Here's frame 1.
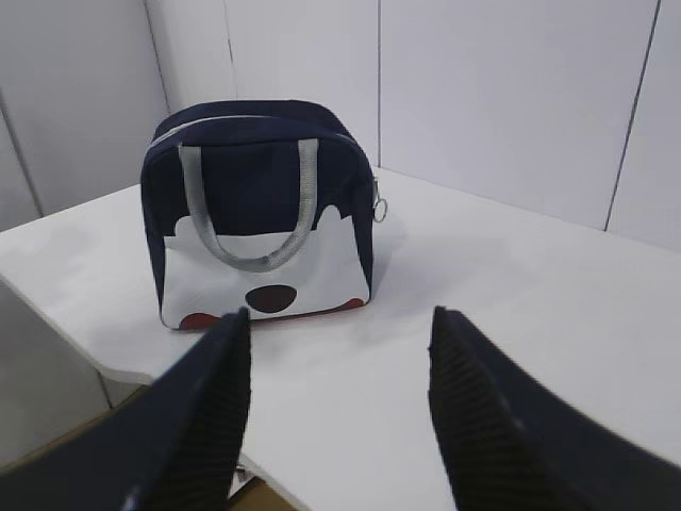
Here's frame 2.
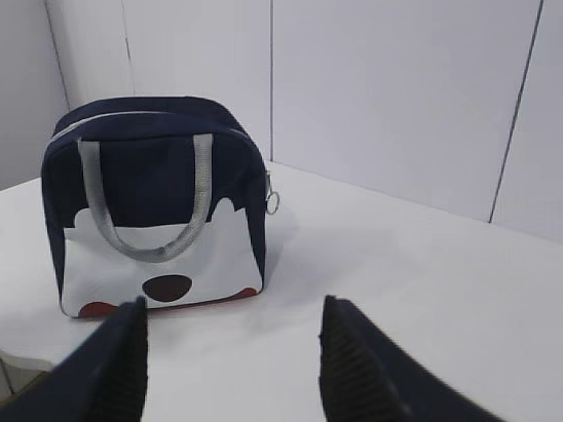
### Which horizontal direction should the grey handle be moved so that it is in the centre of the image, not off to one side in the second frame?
right

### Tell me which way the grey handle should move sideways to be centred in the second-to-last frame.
right

